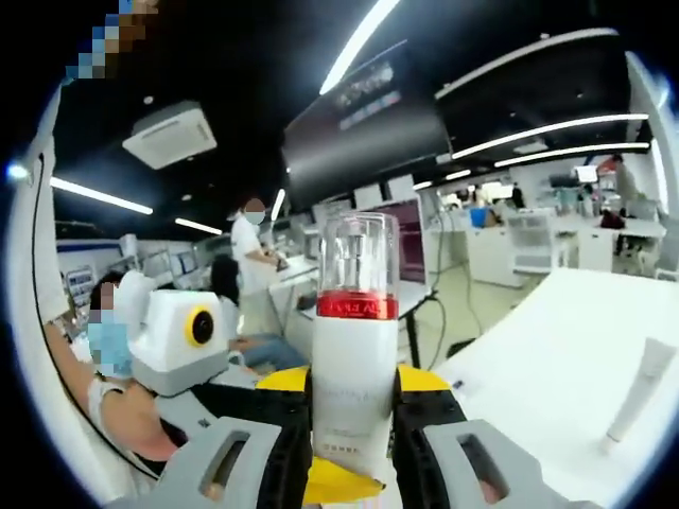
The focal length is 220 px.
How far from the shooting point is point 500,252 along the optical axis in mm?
2225

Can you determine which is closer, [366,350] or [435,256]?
[366,350]

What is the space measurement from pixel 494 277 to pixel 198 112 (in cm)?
366.8

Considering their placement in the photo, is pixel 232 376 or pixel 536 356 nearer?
pixel 232 376

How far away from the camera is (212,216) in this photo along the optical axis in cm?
387.1

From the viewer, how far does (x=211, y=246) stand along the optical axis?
12.906ft

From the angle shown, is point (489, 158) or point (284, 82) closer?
point (284, 82)

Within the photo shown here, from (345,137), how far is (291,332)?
1482mm

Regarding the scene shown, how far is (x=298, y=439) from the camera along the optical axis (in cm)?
5.6

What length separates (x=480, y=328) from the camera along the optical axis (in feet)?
5.681

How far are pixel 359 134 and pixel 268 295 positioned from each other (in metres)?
1.347

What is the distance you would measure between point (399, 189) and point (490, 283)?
242.9 cm

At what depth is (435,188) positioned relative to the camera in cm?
457.4

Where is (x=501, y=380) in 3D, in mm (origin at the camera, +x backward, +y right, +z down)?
(-334, 293, 228)

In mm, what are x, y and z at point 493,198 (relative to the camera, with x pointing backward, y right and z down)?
(-3978, 2978, -1434)

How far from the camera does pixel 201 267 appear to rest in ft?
12.538

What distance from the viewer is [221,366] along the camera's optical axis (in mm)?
130
